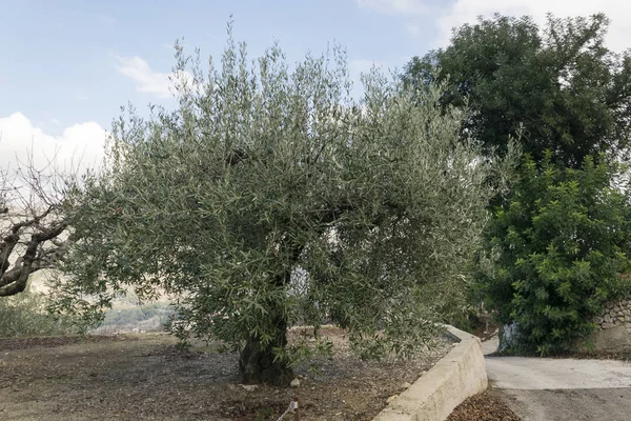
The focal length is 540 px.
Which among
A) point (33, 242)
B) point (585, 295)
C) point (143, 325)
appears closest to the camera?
point (33, 242)

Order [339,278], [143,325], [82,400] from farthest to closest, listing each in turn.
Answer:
1. [143,325]
2. [82,400]
3. [339,278]

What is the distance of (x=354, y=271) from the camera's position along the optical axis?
24.4 ft

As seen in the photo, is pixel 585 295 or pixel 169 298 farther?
pixel 585 295

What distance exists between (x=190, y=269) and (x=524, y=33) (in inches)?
865

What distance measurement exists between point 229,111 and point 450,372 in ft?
19.9

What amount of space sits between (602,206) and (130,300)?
1579 centimetres

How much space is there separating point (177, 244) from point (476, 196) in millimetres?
4472

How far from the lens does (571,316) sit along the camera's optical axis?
1734cm

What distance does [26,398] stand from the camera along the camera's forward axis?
372 inches

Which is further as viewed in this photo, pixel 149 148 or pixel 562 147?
pixel 562 147

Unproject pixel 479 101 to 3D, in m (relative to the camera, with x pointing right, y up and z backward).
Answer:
(7.20, 4.79, -23.72)

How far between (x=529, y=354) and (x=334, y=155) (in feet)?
51.3

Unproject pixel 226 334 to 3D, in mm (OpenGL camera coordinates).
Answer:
(-1267, -1762, -7688)

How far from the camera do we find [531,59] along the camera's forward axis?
22906mm

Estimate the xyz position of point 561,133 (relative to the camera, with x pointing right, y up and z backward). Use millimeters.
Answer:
(10464, 3294, -22969)

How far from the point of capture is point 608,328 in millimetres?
17766

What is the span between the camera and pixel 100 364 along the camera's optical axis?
12.5 metres

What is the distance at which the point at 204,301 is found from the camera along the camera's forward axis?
7.55 metres

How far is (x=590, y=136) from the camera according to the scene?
2350 cm

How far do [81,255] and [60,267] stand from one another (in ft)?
1.32

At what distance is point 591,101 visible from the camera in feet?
73.2

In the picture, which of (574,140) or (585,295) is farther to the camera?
(574,140)
